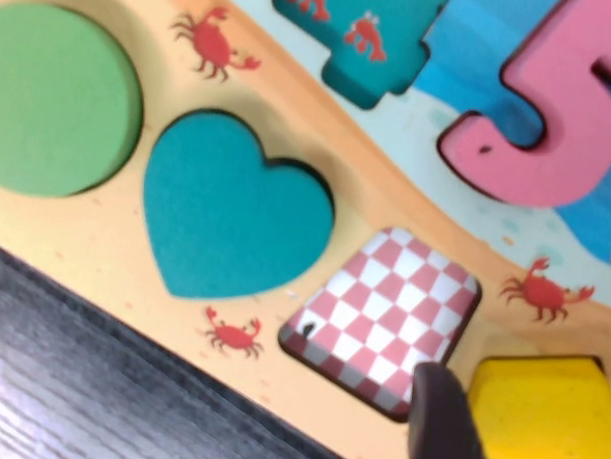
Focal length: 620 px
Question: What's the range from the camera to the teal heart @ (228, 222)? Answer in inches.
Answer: 4.6

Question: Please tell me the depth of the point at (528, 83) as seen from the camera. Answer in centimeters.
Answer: 10.9

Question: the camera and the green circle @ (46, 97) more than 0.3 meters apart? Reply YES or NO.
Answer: NO

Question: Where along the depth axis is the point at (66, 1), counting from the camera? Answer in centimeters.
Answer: 11.3

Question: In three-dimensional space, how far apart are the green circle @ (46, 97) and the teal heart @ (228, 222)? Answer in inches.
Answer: 1.6

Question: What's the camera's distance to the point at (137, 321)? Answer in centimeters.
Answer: 12.7

